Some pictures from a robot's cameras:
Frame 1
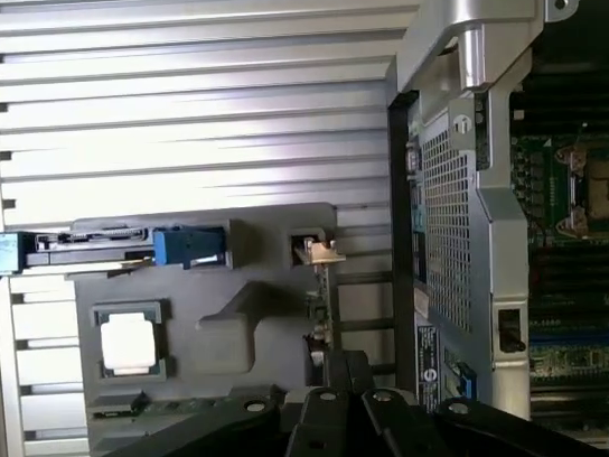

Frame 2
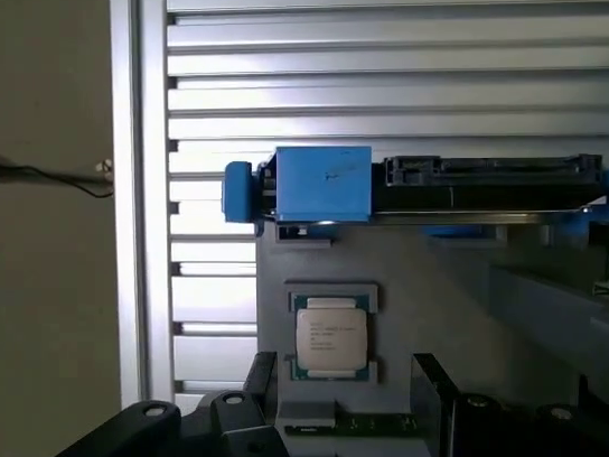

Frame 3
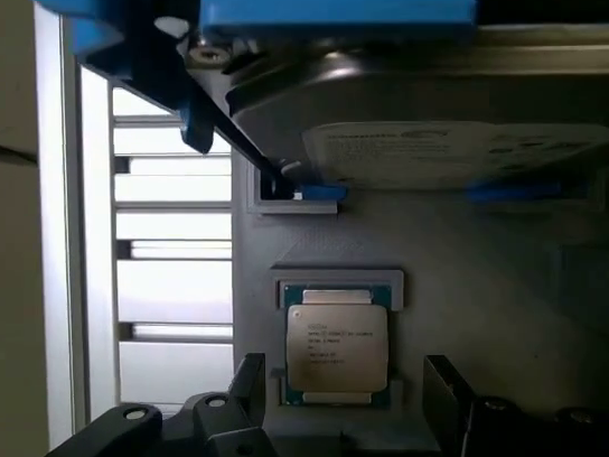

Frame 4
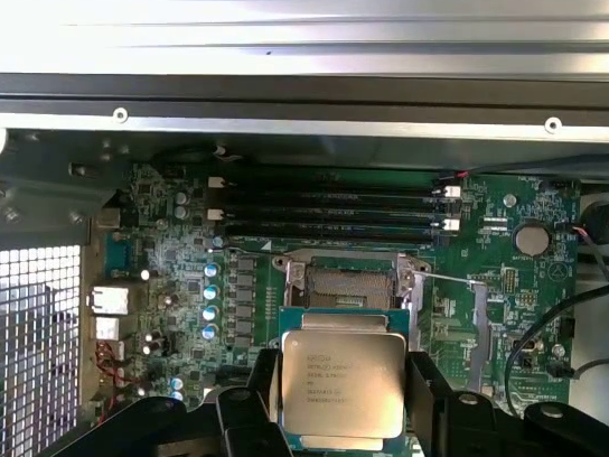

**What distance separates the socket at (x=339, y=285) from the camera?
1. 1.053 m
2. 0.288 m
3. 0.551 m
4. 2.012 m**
2

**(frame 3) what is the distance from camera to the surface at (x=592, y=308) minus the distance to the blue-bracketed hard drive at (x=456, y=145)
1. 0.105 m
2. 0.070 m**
2

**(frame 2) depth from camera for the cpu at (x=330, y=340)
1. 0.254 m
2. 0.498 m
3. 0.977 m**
1

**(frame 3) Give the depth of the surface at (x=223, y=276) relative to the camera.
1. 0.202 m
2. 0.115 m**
1

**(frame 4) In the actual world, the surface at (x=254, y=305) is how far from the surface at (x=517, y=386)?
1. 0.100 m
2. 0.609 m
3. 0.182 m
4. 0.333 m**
3

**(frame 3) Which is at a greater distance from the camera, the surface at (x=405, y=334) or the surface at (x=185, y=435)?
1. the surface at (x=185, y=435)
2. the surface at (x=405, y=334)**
2

